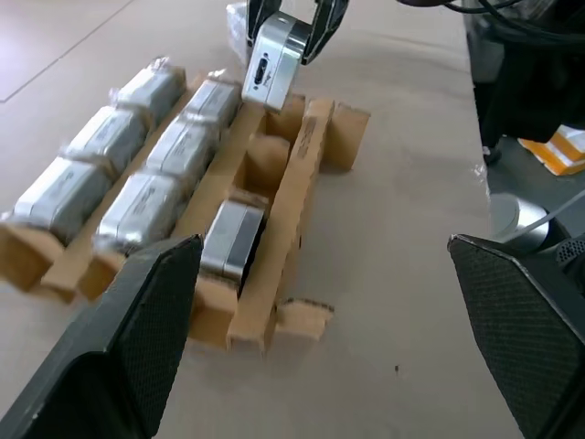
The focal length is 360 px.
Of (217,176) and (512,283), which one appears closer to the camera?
(512,283)

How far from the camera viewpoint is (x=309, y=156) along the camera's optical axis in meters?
0.21

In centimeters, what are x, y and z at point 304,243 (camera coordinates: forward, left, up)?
(22.2, -0.7, -1.3)

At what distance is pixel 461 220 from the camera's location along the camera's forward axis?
0.794 feet

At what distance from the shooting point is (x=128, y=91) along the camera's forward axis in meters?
0.22

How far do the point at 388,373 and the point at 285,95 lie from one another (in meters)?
0.16

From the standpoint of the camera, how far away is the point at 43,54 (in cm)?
31.2

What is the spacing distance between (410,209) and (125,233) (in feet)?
0.58

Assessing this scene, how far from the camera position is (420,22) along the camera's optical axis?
41.5 centimetres

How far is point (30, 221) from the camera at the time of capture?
0.16 metres

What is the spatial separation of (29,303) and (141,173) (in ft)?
0.29

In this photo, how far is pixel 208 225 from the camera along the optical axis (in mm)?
183

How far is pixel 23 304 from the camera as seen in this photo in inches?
7.17

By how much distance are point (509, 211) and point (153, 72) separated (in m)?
0.40

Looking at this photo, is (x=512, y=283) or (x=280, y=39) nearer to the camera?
(x=512, y=283)

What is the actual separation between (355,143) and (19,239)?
0.651 ft

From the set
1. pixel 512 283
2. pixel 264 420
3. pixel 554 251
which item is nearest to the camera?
pixel 512 283

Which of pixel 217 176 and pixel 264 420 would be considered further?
pixel 217 176

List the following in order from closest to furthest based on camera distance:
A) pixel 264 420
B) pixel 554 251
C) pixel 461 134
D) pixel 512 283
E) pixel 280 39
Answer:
1. pixel 512 283
2. pixel 264 420
3. pixel 280 39
4. pixel 461 134
5. pixel 554 251

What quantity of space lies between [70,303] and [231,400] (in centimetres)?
9.8

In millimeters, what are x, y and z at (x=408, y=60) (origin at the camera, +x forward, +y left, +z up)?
(364, -116, 165)

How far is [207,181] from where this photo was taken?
201 mm

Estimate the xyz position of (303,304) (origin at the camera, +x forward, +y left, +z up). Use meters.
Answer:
(0.154, -0.004, -0.035)
